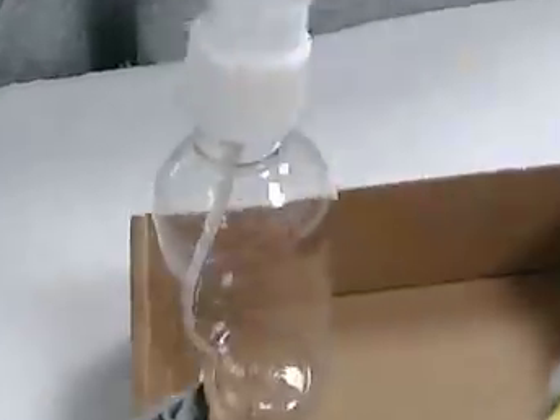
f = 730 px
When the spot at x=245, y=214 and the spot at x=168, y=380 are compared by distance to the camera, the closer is the spot at x=245, y=214.
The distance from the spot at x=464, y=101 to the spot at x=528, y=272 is 10cm.
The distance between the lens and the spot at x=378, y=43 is 37cm.
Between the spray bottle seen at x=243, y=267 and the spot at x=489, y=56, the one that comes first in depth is the spray bottle seen at x=243, y=267.
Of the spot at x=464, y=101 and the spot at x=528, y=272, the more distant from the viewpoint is the spot at x=464, y=101.
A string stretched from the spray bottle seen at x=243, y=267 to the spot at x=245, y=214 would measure 2cm.
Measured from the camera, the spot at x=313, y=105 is 34cm away.
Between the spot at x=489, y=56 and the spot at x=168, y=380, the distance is 24cm.
